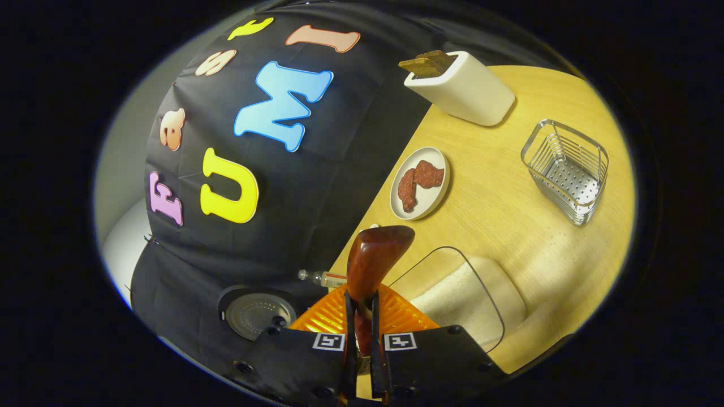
What distance is point (372, 298) from the camera at?
About 0.104m
Please tell me whether the wooden table near (509, 203) or point (328, 99) is farther from the camera. Write NOT_FOUND for anything that's not in the picture.
Point (328, 99)
